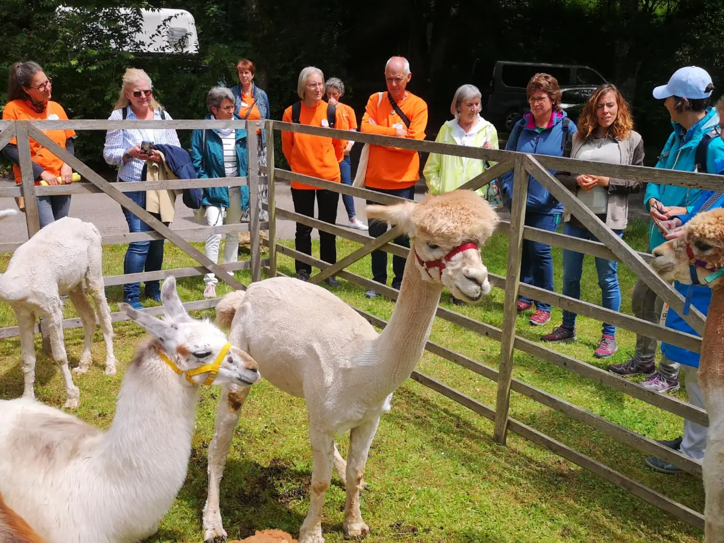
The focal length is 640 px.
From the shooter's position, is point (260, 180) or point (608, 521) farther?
point (260, 180)

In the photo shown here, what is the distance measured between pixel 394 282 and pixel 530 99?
2.43m

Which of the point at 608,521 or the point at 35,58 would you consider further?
the point at 35,58

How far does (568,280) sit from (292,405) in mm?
2775

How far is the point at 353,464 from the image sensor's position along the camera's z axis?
3215 mm

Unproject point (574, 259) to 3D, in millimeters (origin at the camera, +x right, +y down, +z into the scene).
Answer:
(1914, -106, 5702)

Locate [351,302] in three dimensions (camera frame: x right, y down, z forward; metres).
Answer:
(-0.11, 0.33, 6.74)

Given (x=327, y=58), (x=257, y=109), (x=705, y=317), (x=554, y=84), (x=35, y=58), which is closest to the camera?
(x=705, y=317)

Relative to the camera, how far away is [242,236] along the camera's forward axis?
28.7ft

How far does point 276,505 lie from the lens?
3.62 metres

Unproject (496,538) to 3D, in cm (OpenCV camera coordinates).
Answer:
(71, 140, 334)

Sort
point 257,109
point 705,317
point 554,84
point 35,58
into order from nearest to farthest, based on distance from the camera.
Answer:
point 705,317 < point 554,84 < point 257,109 < point 35,58

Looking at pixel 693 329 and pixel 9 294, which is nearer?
pixel 693 329

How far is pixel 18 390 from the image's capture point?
4965mm

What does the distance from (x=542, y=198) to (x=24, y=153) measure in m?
4.36

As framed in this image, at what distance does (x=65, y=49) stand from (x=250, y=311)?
13.2 metres

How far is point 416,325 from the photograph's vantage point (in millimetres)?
2822

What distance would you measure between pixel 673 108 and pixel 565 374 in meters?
2.28

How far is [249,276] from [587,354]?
3.77 meters

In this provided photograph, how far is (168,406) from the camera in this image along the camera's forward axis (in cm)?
271

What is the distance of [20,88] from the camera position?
5731 millimetres

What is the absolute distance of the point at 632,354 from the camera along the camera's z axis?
581 cm

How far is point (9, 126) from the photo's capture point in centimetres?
508
